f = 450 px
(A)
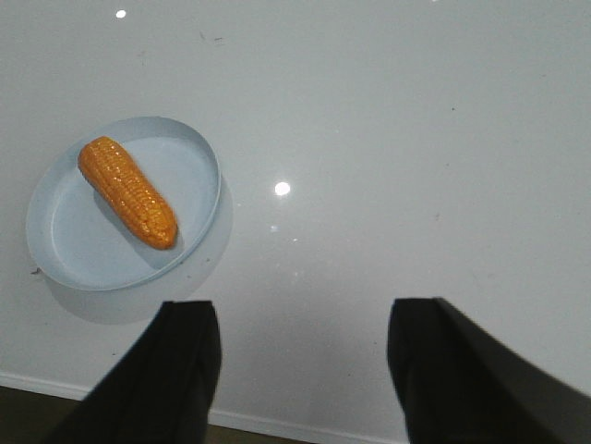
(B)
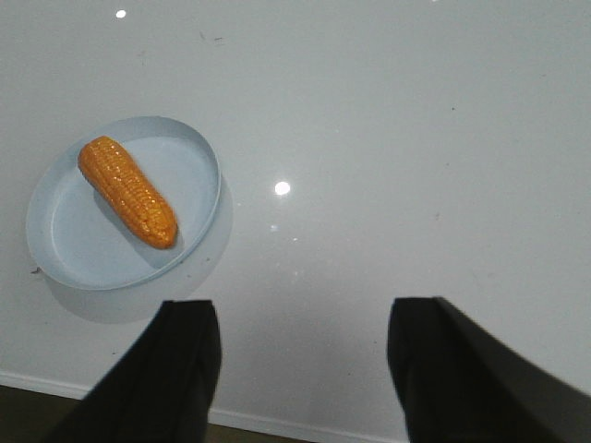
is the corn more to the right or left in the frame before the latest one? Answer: Left
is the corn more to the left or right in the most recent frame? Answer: Left
